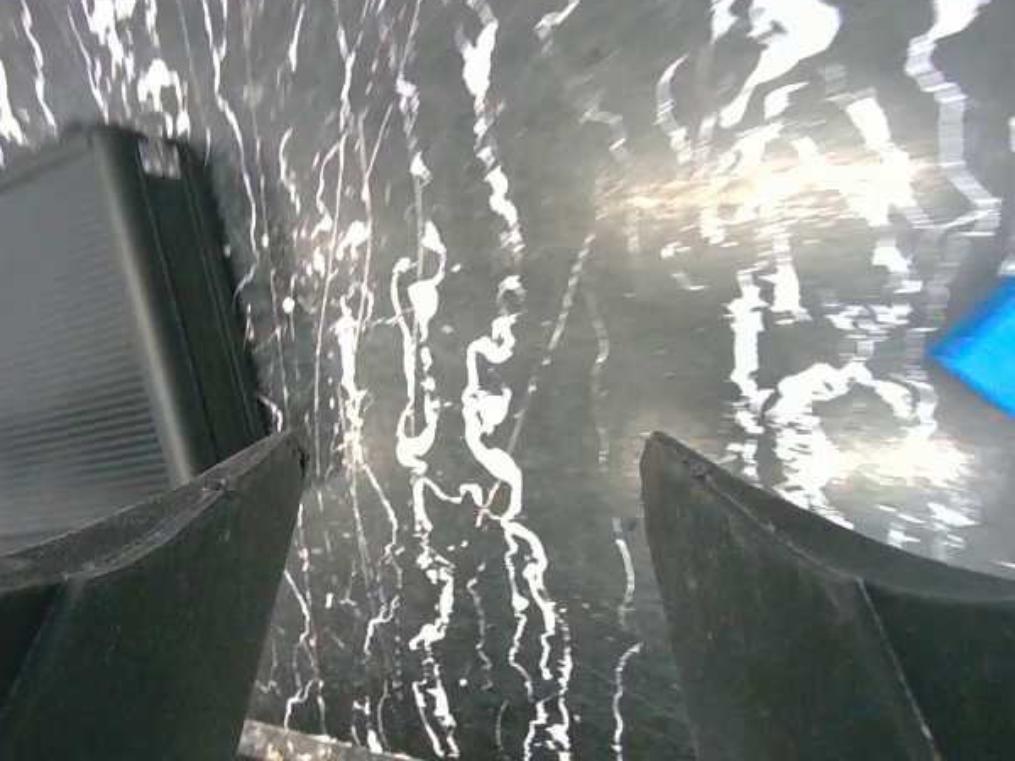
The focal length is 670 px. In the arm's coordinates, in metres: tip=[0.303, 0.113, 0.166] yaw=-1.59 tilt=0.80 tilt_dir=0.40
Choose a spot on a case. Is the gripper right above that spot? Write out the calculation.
Case: pixel (51, 355)
Going straight down, the gripper lands at: (609, 360)
Gap right in the picture ≈ -0.269 m
Gap up in the picture ≈ -0.004 m
Picture right, in the arm's axes = (cos(yaw), sin(yaw)) = (cos(-1.59), sin(-1.59)) = (-0.019, -1.000)
Picture up, in the arm's axes = (-sin(yaw), cos(yaw)) = (1.000, -0.019)
Move = gap right * picture right + gap up * picture up = -0.269 * (-0.019, -1.000) + (-0.004) * (1.000, -0.019) = (0.001, 0.269) m
Goal = tip + move = (0.303, 0.113) + (0.001, 0.269) = (0.304, 0.382) m
Length of the move = sqrt(0.001^2 + 0.269^2) = 0.269 m
Lined up (within 0.02 m)? 0.269 >= 0.02, so no
